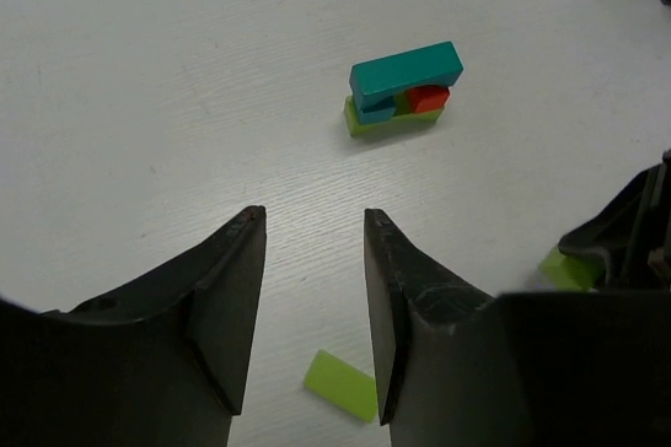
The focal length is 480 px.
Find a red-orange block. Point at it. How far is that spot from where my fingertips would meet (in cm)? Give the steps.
Where the fingertips would meet: at (312, 219), depth ≈ 14.9 cm
Red-orange block: at (428, 98), depth ≈ 35.6 cm
Forward = object depth - fingertip depth = 35.6 - 14.9 = 20.7 cm
Right of the fingertips ≈ 7.8 cm
Down from the fingertips ≈ -6.6 cm
Total distance = √(forward² + right² + down²) = √(20.7² + 7.8² + (-6.6)²) = 23.1 cm
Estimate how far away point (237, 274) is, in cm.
11.0
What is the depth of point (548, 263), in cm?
32.2
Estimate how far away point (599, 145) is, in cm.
40.6
